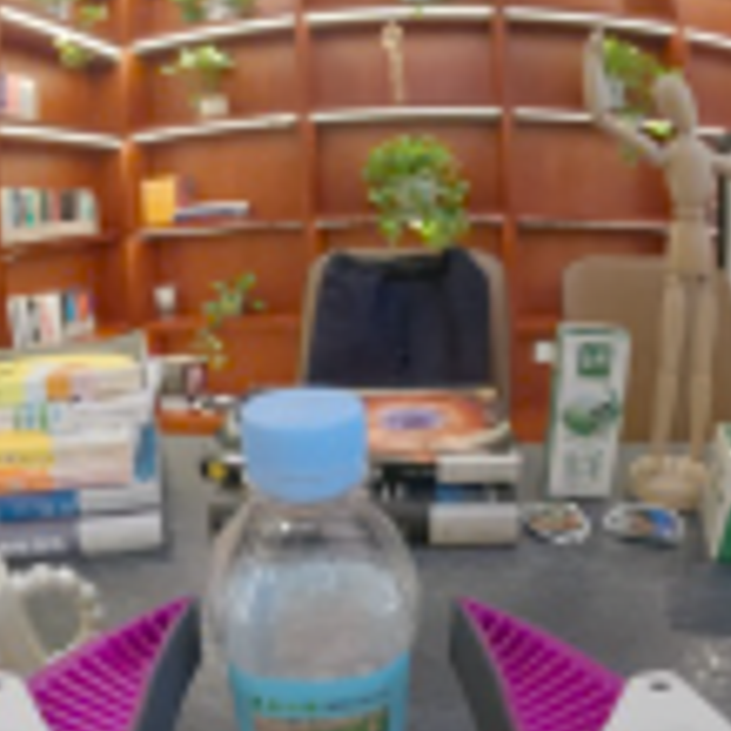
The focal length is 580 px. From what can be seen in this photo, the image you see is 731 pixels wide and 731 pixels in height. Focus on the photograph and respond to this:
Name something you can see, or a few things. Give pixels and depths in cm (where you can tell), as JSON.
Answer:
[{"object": "dark chair", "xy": [405, 318], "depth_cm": 103.1}, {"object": "clear plastic water bottle", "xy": [318, 633]}]

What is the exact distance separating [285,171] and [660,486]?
2247 millimetres

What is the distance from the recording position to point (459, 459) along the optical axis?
421 millimetres

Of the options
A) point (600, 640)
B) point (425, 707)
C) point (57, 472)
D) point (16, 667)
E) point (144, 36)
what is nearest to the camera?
point (16, 667)

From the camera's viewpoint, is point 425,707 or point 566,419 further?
point 566,419

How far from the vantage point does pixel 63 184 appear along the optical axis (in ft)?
7.031

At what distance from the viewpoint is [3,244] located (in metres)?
1.649

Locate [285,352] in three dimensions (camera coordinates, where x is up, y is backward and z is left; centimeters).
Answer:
(5.9, -254.6, 35.0)

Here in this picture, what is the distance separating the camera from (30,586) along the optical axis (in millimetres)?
221

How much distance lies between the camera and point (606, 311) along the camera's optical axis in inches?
41.11

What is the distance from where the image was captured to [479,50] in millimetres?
2164

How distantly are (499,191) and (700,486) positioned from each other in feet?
6.855

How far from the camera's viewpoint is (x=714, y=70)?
2.053m

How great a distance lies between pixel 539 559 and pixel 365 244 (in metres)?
2.164

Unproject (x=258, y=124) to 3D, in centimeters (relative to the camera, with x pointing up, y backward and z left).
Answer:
(99.1, -223.1, 42.5)

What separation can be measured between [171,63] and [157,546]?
2.520 meters

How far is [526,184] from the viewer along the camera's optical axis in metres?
2.289

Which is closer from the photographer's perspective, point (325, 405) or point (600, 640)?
point (325, 405)
